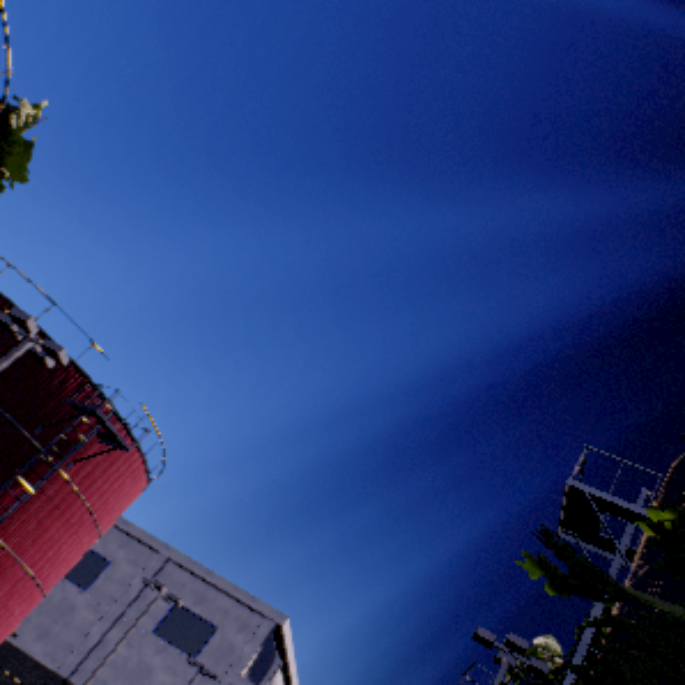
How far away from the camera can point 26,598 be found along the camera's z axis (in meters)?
33.1

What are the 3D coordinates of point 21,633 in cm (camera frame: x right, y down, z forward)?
(-2190, 2091, 5825)

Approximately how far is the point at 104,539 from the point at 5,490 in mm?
34318

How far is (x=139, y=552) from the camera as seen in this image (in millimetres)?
61665

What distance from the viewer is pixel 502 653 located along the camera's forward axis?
867 inches

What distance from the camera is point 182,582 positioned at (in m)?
60.1

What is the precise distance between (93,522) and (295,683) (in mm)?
44872

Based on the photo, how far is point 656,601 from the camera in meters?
4.09

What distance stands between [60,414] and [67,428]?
634 mm

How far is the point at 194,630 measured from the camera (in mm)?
57914

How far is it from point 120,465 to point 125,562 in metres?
30.2

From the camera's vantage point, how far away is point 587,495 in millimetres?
15472

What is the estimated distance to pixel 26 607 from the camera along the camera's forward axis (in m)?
33.8

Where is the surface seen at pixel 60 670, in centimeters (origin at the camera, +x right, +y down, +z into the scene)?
(-1864, 2290, 5609)

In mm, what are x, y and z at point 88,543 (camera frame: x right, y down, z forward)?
(-10732, 9031, 35708)

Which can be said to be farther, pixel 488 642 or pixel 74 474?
pixel 74 474

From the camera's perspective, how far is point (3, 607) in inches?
1253

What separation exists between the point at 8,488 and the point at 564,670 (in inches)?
821

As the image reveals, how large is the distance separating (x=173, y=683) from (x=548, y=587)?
187ft
